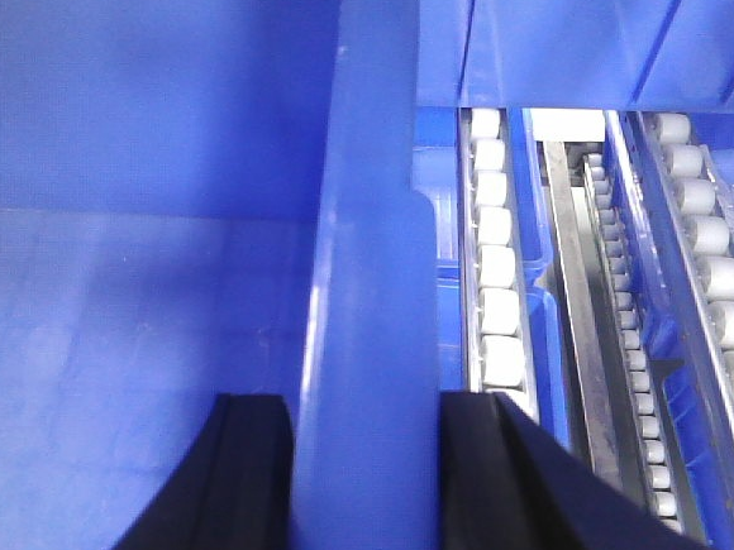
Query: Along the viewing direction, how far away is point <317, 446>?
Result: 8.4 cm.
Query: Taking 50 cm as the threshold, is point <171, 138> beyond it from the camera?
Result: No.
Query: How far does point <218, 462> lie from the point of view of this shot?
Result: 9.0 cm.
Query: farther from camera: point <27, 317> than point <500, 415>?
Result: Yes.
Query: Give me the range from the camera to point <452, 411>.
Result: 10.0 cm.
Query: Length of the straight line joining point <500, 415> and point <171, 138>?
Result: 20.3 cm.
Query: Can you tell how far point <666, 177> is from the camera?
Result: 48.0 cm.
